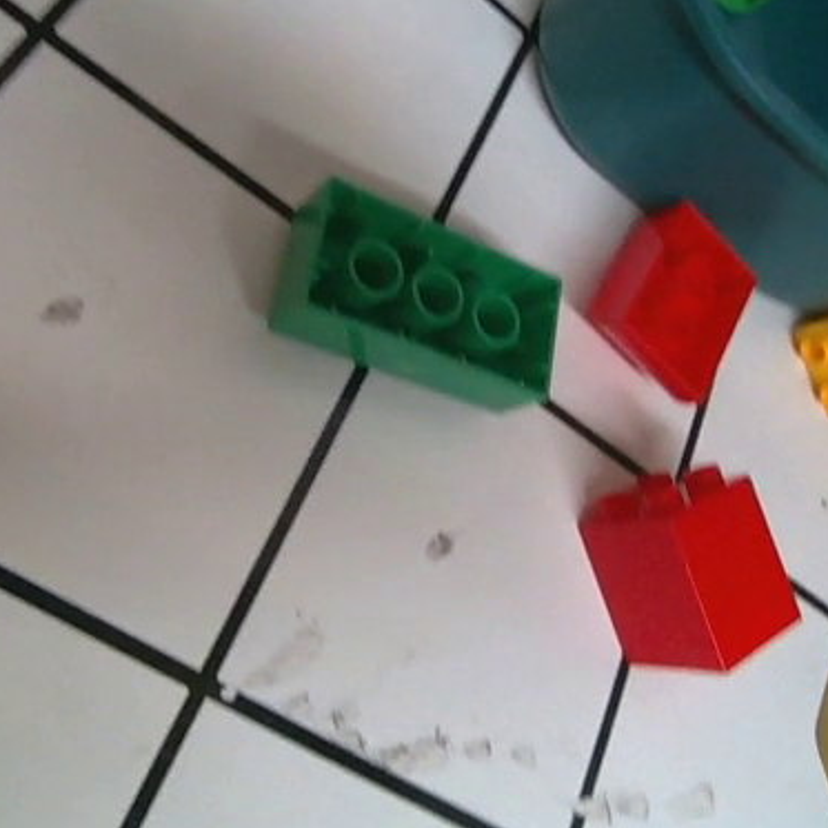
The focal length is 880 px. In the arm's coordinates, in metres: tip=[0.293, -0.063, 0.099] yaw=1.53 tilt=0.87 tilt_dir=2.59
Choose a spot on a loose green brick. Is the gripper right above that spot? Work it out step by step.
Loose green brick: at (418, 296)
Going straight down, the gripper lands at: (148, 658)
Offset right in the image ~ 0.047 m
Offset up in the image ~ 0.076 m
Image right, in the arm's axes = (cos(yaw), sin(yaw)) = (cos(1.53), sin(1.53)) = (0.041, 0.999)
Image up, in the arm's axes = (-sin(yaw), cos(yaw)) = (-0.999, 0.041)
Move = offset right * image right + offset up * image up = 0.047 * (0.041, 0.999) + 0.076 * (-0.999, 0.041) = (-0.074, 0.050) m
Target = tip + move = (0.293, -0.063) + (-0.074, 0.050) = (0.219, -0.013) m
Distance to move = sqrt((-0.074)**2 + 0.050**2) = 0.089 m
Lined up (within 0.02 m)? 0.089 >= 0.02, so no
